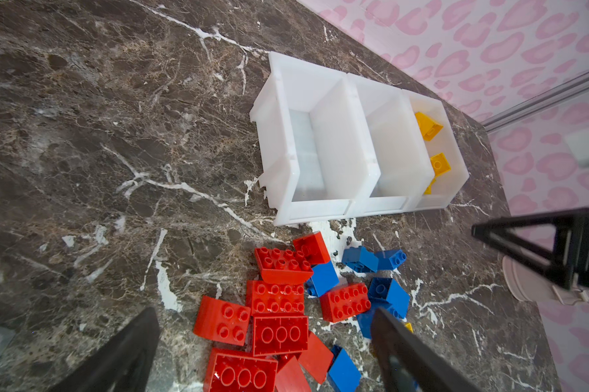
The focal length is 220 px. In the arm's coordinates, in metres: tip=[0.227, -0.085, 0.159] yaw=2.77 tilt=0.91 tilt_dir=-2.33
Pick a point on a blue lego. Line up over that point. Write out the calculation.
Blue lego: at (324, 279)
Where the gripper would land: (196, 296)
Gap right in the picture ~ 0.151 m
Gap up in the picture ~ 0.016 m
Picture right, in the arm's axes = (cos(yaw), sin(yaw)) = (cos(2.77), sin(2.77)) = (-0.932, 0.363)
Picture up, in the arm's axes = (-sin(yaw), cos(yaw)) = (-0.363, -0.932)
Move = gap right * picture right + gap up * picture up = 0.151 * (-0.932, 0.363) + 0.016 * (-0.363, -0.932) = (-0.147, 0.040) m
New position = tip + move = (0.227, -0.085) + (-0.147, 0.040) = (0.080, -0.045) m
Distance to move = sqrt((-0.147)**2 + 0.040**2) = 0.152 m
Lined up to begin with (within 0.02 m)? 0.152 >= 0.02, so no
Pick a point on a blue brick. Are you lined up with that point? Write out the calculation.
Blue brick: at (391, 258)
Where the gripper would land: (196, 296)
Gap right in the picture ~ 0.247 m
Gap up in the picture ~ 0.041 m
Picture right, in the arm's axes = (cos(yaw), sin(yaw)) = (cos(2.77), sin(2.77)) = (-0.932, 0.363)
Picture up, in the arm's axes = (-sin(yaw), cos(yaw)) = (-0.363, -0.932)
Move = gap right * picture right + gap up * picture up = 0.247 * (-0.932, 0.363) + 0.041 * (-0.363, -0.932) = (-0.245, 0.051) m
New position = tip + move = (0.227, -0.085) + (-0.245, 0.051) = (-0.018, -0.034) m
Distance to move = sqrt((-0.245)**2 + 0.051**2) = 0.250 m
Lined up (within 0.02 m)? 0.250 >= 0.02, so no
